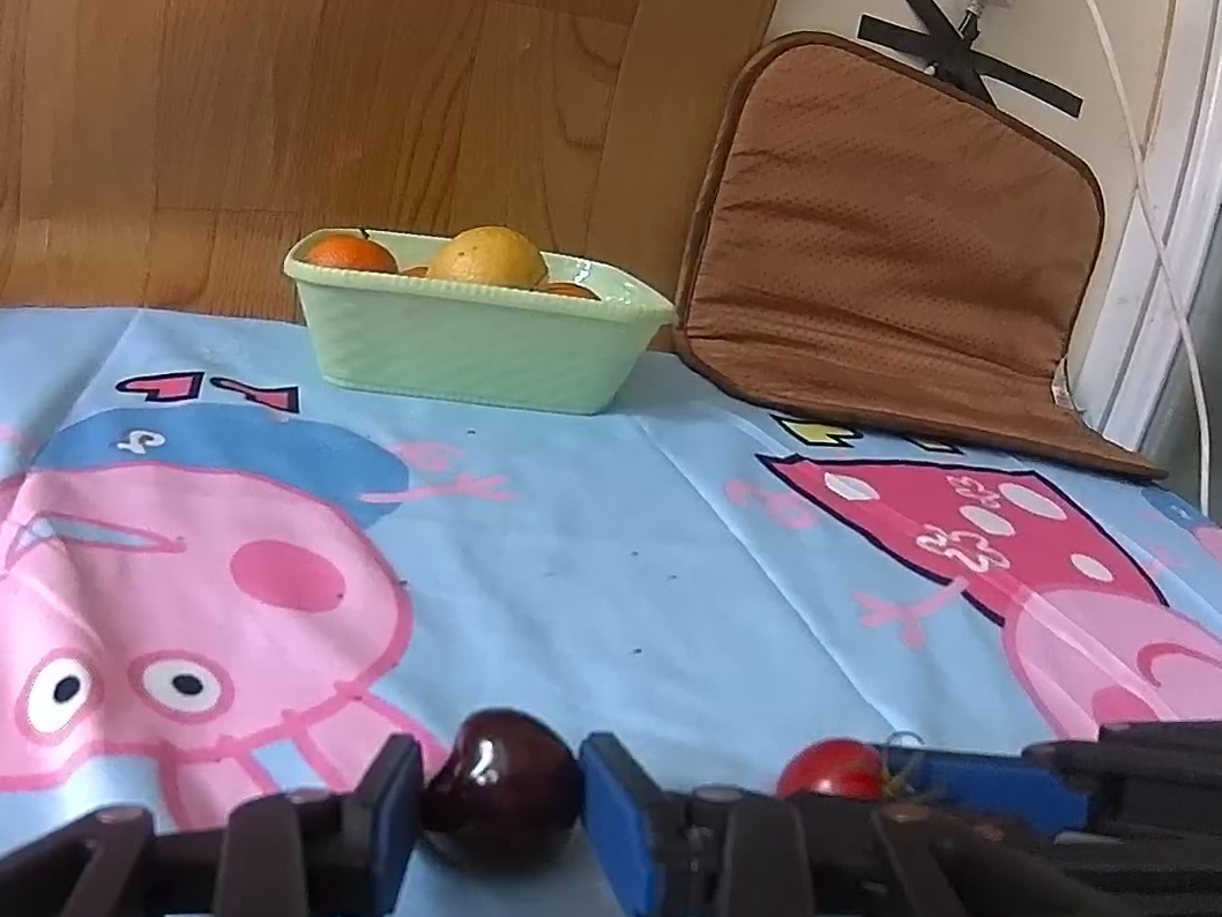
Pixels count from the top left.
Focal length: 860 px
In the depth comparison of the brown cushion and the cartoon-pig tablecloth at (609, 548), the closer one is the cartoon-pig tablecloth.
The distance from the camera to the wood-grain board is thirty-nine centimetres.
Out of the pale green basket and the dark cherry, closest to the camera is the dark cherry.
